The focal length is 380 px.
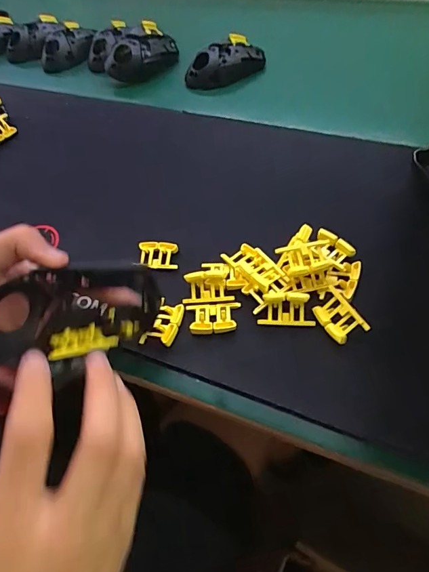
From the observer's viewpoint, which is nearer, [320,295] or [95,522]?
[95,522]

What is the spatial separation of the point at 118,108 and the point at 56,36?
0.722ft

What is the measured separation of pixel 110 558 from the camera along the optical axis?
20.0 cm

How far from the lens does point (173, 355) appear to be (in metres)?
0.306

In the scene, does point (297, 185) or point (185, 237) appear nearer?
point (297, 185)

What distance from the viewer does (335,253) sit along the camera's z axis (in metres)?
0.327

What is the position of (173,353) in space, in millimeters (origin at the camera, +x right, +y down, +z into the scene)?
(-33, 54, 307)

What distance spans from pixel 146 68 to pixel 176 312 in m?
0.403

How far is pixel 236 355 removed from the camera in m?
0.300

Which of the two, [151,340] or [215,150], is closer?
[151,340]

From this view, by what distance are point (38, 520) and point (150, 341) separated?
147 millimetres

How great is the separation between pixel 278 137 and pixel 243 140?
42 millimetres

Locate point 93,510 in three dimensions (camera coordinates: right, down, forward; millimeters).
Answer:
(-60, 112, 190)

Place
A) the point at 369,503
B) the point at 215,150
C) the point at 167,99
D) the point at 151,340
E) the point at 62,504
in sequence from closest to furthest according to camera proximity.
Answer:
the point at 62,504
the point at 151,340
the point at 215,150
the point at 167,99
the point at 369,503

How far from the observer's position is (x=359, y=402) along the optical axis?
0.272 meters

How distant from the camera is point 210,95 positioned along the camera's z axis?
0.532m

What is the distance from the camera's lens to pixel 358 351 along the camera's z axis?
0.924ft

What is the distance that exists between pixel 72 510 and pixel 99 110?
1.575 ft

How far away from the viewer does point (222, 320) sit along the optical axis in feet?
1.003

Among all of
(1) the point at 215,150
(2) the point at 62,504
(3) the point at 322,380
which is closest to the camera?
(2) the point at 62,504

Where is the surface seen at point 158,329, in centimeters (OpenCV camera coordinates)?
(-4.5, 3.5, 30.9)

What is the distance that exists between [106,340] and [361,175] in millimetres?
378

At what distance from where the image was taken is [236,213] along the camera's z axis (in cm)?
56.8
